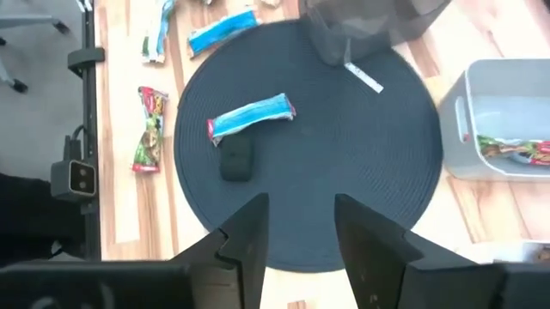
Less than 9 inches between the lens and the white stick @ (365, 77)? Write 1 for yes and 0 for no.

0

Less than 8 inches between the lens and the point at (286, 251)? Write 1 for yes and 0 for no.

0

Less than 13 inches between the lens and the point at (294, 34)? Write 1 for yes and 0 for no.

0

